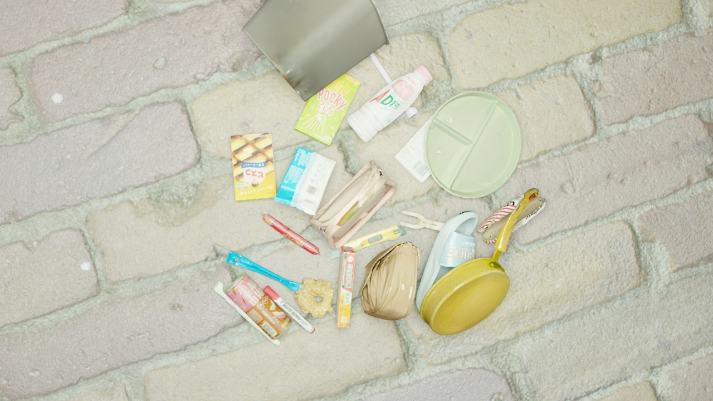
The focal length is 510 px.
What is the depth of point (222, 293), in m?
1.083
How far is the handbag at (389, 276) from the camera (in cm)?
102.8
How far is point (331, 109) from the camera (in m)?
1.091
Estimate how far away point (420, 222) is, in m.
1.085
